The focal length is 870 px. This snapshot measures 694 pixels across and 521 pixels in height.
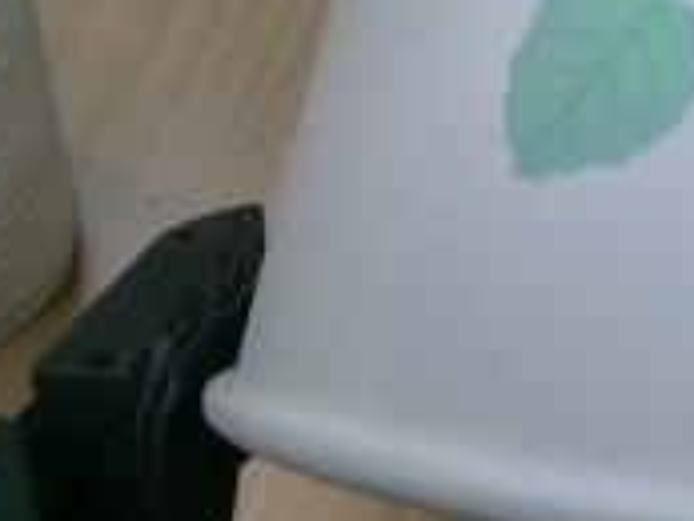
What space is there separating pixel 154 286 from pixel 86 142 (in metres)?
0.151

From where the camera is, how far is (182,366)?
0.076 m

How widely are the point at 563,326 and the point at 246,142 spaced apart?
0.179m

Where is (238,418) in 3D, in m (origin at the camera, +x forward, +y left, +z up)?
(0.072, 0.008, -0.013)

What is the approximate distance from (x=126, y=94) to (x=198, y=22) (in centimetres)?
3.3

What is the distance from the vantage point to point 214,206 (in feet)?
0.715

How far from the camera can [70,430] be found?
71mm

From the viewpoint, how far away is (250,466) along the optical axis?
0.182 metres

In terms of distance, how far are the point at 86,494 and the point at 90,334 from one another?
0.042 feet

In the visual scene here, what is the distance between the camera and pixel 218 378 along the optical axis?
0.080 m

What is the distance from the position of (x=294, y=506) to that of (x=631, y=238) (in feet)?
0.444

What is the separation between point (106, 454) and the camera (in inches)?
2.82

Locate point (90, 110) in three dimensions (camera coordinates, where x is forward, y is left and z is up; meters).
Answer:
(0.229, 0.063, 0.038)

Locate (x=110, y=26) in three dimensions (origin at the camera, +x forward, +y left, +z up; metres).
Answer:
(0.246, 0.063, 0.064)

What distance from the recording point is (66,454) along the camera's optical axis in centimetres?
7.2

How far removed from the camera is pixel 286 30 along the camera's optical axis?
25.4 centimetres

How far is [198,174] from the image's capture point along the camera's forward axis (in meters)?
0.222
